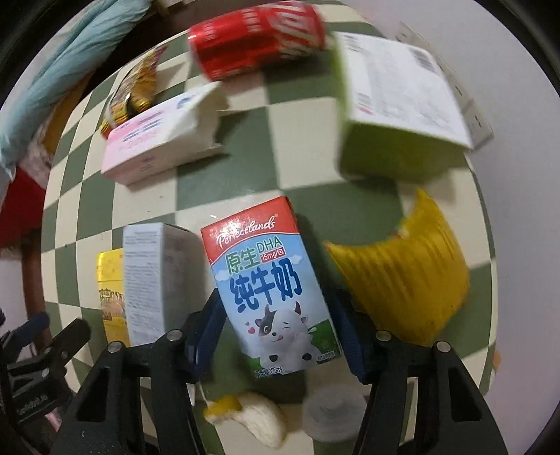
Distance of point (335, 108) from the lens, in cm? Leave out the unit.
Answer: 14.4
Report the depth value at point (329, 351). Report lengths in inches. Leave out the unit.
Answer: 3.4
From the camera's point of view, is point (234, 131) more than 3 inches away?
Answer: Yes.
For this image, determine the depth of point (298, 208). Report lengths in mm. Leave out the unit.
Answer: 139
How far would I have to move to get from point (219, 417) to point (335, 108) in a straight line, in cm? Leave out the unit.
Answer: 23.9
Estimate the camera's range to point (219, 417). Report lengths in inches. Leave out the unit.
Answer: 4.1
